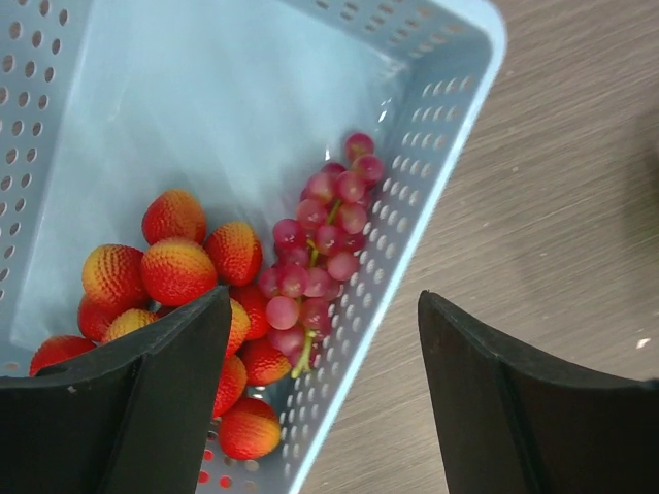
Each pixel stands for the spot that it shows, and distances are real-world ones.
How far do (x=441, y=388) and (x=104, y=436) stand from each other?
88mm

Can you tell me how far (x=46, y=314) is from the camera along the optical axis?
0.27 m

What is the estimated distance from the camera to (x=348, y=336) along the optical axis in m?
0.22

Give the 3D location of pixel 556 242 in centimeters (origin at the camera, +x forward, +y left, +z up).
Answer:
(30.1, -17.0, 0.3)

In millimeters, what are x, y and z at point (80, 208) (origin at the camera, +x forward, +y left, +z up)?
(252, 156, 24)

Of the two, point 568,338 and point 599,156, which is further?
point 568,338

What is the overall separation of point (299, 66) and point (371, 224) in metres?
0.10

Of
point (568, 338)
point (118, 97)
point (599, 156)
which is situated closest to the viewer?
point (118, 97)

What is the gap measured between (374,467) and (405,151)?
0.27m

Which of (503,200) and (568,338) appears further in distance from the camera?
(568,338)

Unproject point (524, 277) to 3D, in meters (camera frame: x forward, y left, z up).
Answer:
(0.306, -0.148, -0.024)

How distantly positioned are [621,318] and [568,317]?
0.158 ft

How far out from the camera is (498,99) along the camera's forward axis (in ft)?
0.88

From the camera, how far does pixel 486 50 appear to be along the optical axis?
18.0cm

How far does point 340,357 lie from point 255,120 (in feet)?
0.49

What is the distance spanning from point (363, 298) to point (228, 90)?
14.8 cm

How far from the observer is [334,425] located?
323 mm

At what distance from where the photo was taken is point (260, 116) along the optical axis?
250 millimetres

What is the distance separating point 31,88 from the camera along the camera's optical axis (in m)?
0.20

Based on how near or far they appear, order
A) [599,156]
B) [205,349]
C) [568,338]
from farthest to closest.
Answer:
[568,338] > [599,156] > [205,349]

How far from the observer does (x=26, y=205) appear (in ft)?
0.76

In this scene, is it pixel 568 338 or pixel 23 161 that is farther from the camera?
pixel 568 338

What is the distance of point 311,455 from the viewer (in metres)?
0.22
